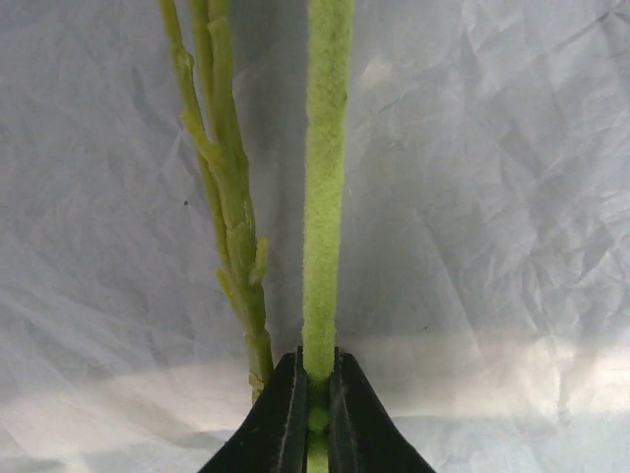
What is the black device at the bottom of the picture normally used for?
It is normally used for grasping and holding objects.
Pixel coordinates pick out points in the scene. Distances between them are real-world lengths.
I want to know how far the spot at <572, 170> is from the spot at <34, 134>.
0.113 m
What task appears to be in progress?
The long, fuzzy green object appears to be being picked up or moved.
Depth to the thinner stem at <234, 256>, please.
0.081 m
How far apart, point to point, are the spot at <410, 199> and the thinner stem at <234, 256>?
0.038 m
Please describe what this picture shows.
A black gripper is closed around a long, fuzzy, light green stem-like object, with a branching green plant-like piece to its left, above a crinkled greyish-white sheet.
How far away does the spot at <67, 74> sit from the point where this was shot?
0.083 m
